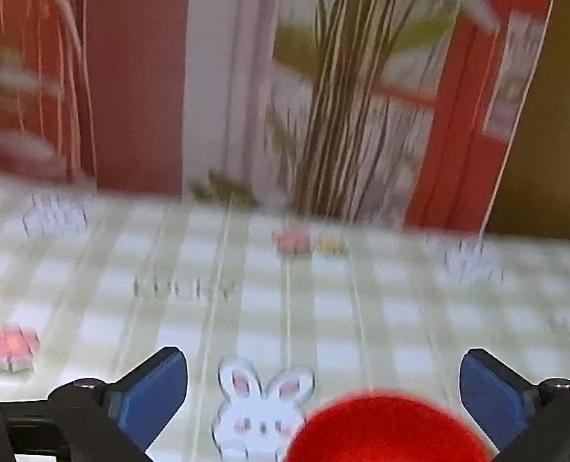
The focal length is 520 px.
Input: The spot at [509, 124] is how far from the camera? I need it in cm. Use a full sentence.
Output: From the lens, the spot at [509, 124] is about 58.2 cm away.
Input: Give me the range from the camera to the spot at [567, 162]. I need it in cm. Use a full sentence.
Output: The spot at [567, 162] has a depth from the camera of 64.8 cm.
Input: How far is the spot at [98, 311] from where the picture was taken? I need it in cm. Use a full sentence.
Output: The depth of the spot at [98, 311] is 42.8 cm.
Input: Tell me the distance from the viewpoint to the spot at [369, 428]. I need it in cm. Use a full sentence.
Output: Seen from the camera, the spot at [369, 428] lies at a depth of 29.5 cm.
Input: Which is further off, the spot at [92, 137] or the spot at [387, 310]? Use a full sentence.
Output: Comparing the spot at [387, 310] and the spot at [92, 137], the more distant object is the spot at [92, 137].
